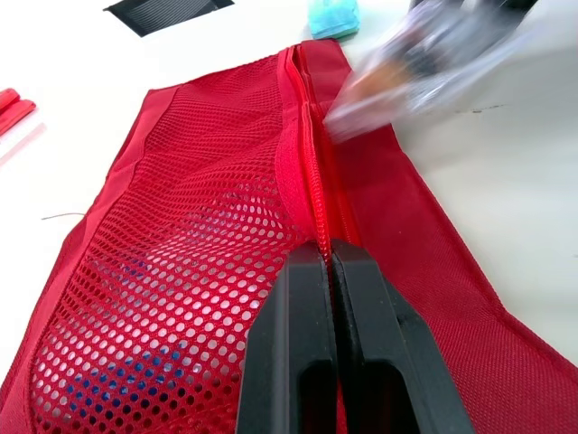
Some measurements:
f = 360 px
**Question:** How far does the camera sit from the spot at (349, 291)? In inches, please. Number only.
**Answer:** 2.6

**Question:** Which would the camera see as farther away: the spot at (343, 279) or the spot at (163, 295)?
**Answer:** spot at (163, 295)

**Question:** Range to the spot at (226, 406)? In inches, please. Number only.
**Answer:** 3.9

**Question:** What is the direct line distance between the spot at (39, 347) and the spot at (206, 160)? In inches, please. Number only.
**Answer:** 4.4

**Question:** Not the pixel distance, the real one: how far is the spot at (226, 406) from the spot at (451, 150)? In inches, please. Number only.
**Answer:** 5.5

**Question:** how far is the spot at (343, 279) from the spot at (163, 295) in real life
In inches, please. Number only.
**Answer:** 3.1

